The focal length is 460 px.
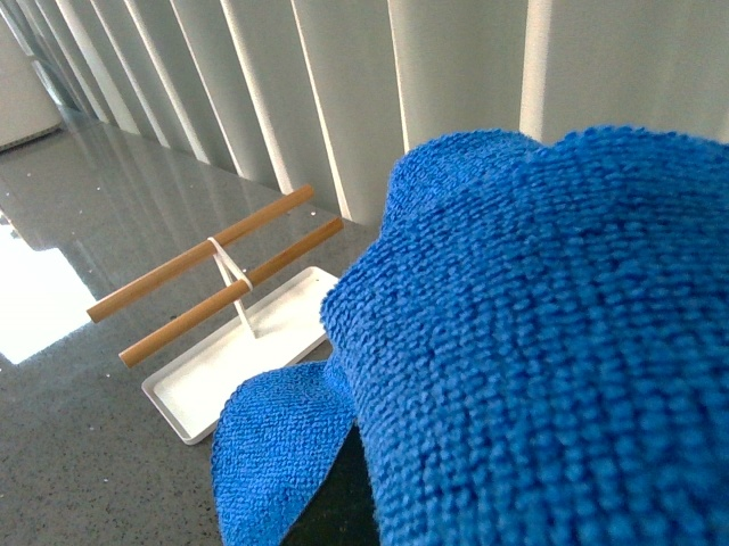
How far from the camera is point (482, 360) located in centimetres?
5.9

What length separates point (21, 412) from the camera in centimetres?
42.9

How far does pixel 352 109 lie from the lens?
21.50 inches

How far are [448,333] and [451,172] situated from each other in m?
0.034

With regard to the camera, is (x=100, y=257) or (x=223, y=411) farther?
(x=100, y=257)

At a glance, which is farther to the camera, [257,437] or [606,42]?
[606,42]

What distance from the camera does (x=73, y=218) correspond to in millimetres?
773

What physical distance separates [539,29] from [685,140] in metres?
0.345

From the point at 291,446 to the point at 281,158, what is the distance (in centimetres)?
61.3

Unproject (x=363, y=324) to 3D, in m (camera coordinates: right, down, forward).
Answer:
(0.000, 0.007, 0.070)

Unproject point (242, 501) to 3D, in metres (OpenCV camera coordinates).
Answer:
(-0.028, 0.051, 0.103)

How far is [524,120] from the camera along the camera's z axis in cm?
41.6

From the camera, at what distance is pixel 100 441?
391 millimetres

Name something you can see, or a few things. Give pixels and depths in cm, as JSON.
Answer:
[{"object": "towel", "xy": [537, 342], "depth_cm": 5.7}]

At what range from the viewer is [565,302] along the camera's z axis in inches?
2.27

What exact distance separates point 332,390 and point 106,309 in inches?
11.89

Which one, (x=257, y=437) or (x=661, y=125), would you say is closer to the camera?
(x=257, y=437)

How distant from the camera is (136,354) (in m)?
0.334
